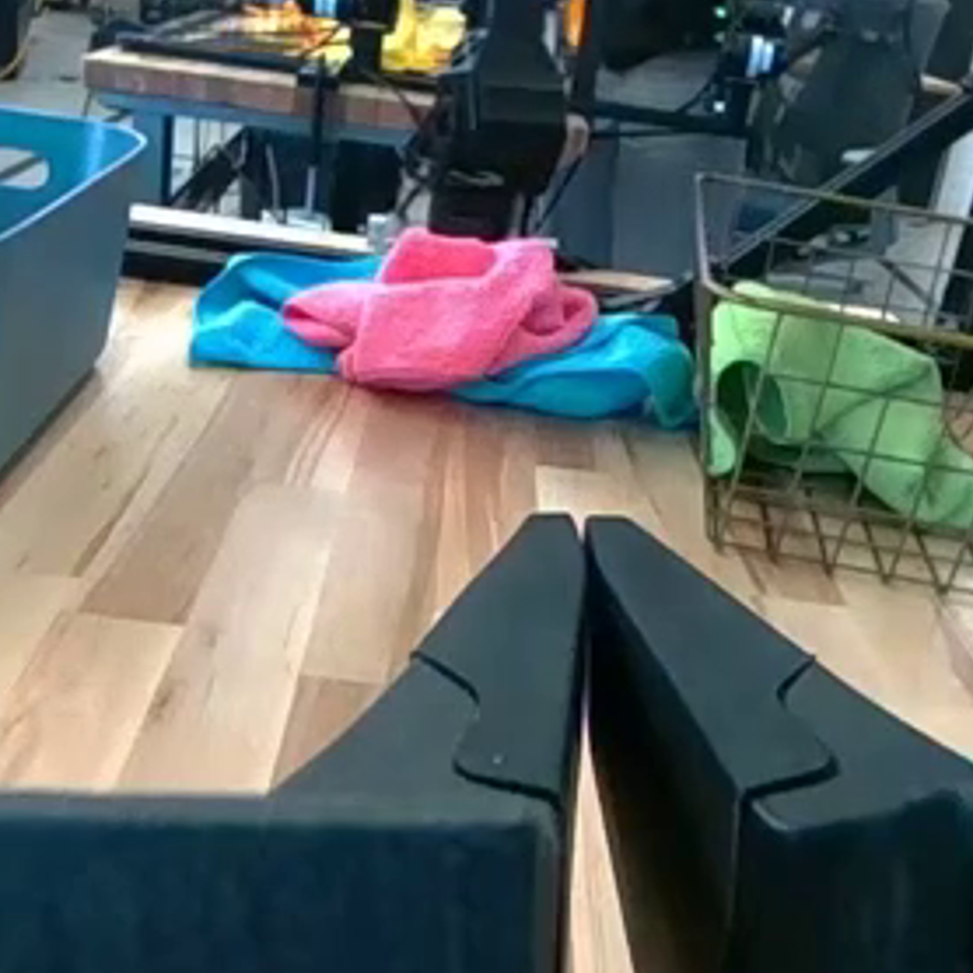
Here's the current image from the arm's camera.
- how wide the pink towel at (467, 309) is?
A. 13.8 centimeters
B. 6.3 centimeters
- A. 13.8 centimeters
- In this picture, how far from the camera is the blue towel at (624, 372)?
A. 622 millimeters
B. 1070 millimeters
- A. 622 millimeters
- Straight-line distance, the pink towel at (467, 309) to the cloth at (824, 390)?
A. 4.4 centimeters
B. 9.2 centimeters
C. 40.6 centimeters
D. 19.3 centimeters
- D. 19.3 centimeters
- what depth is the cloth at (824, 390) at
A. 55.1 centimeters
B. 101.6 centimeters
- A. 55.1 centimeters
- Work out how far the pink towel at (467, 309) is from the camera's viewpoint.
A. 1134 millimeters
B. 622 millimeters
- B. 622 millimeters
